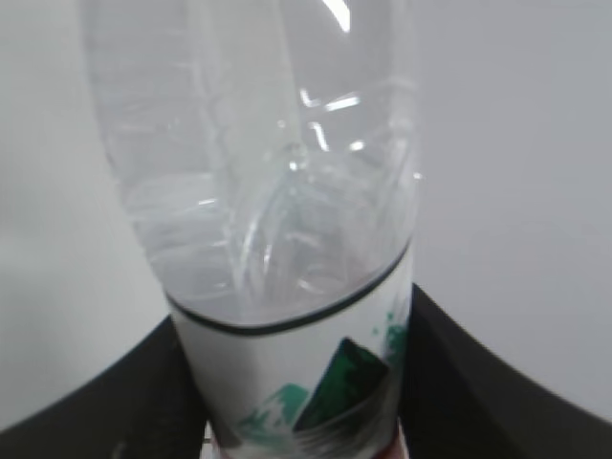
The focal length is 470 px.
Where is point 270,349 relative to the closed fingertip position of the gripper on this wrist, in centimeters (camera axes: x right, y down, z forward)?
(-0.5, -0.2, -4.2)

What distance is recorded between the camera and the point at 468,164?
0.368 m

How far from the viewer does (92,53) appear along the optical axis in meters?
0.278

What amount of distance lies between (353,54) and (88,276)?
225mm

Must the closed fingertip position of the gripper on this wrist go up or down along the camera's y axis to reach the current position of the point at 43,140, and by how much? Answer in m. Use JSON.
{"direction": "up", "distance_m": 0.062}

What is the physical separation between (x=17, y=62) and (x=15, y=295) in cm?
11.0

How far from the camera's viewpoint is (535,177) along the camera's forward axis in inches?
14.25

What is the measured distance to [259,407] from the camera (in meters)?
0.084

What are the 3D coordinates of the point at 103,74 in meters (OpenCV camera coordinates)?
(-0.121, -0.082, 0.280)

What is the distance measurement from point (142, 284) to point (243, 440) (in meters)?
0.252

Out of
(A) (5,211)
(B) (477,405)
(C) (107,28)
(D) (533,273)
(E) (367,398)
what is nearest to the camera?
(B) (477,405)

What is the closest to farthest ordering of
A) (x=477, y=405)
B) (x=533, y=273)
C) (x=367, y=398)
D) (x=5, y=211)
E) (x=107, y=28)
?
(x=477, y=405) → (x=367, y=398) → (x=5, y=211) → (x=107, y=28) → (x=533, y=273)

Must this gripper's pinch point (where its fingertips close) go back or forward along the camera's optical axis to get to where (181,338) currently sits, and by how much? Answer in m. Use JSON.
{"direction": "back", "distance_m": 0.029}

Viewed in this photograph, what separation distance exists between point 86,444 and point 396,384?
2.35 inches

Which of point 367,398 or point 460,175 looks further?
point 460,175

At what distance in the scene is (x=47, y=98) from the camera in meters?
0.244

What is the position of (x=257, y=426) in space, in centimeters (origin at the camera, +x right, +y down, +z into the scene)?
(-0.9, 3.9, 8.6)

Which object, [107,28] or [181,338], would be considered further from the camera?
[107,28]

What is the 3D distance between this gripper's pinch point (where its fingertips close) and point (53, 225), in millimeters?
178

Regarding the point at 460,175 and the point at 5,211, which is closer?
the point at 5,211

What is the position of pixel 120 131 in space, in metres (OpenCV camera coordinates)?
(-0.114, -0.049, 0.285)

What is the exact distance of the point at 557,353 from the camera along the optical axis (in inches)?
13.31

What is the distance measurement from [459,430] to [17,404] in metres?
0.210

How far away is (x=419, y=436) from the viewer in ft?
0.319

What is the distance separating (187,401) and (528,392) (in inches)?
2.42

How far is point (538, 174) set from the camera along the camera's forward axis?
36.1 cm

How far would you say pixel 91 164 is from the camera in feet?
0.910
